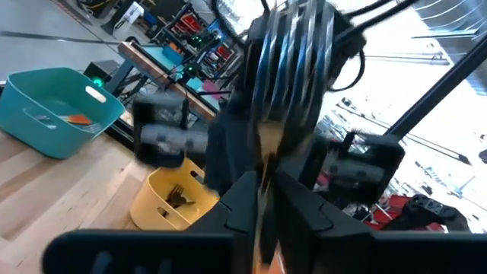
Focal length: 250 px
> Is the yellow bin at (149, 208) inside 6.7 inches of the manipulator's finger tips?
No
